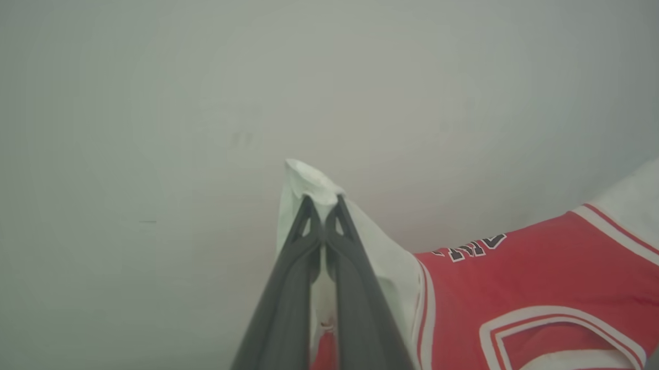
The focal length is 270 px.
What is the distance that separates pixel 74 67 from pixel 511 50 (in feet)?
1.639

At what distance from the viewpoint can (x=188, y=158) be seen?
30.2 centimetres

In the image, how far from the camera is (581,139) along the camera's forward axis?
45.1cm

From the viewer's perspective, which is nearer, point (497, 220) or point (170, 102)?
point (170, 102)

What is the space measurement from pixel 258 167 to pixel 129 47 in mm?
170

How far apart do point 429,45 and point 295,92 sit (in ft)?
0.562

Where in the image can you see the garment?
[532,278]

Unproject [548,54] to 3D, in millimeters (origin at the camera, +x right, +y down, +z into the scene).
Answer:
(311, -185, 363)

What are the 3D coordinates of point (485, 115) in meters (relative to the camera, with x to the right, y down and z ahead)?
(0.222, -0.100, 0.376)

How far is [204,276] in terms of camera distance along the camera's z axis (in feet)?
1.238

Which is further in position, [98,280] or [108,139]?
[98,280]

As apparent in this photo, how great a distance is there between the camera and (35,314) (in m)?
0.339

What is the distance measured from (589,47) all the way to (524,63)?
0.412 ft

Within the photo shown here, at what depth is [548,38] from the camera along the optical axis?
0.353m

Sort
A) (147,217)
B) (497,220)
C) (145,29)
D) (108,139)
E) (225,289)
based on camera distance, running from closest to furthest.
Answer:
(145,29) → (108,139) → (147,217) → (225,289) → (497,220)

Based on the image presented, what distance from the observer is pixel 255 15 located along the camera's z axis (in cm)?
26.0

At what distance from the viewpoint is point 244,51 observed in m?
0.271

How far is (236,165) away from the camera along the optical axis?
0.320m
